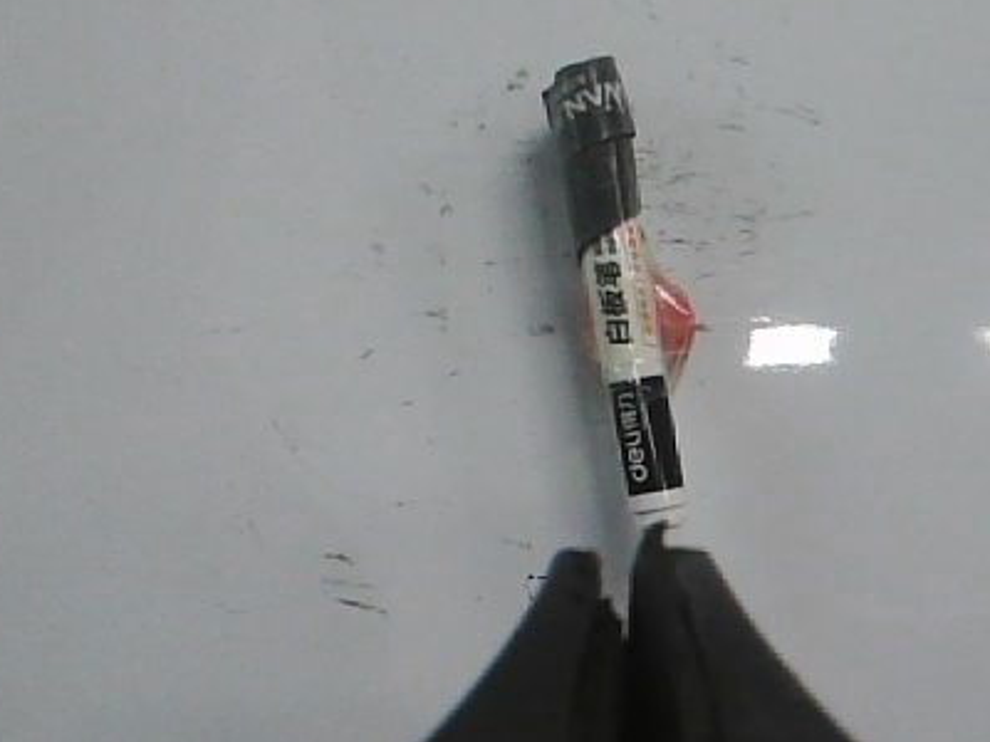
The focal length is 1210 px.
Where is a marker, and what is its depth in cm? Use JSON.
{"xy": [590, 107], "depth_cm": 28.5}
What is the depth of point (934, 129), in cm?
32.1
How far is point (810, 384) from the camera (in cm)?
31.8
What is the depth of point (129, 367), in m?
0.323
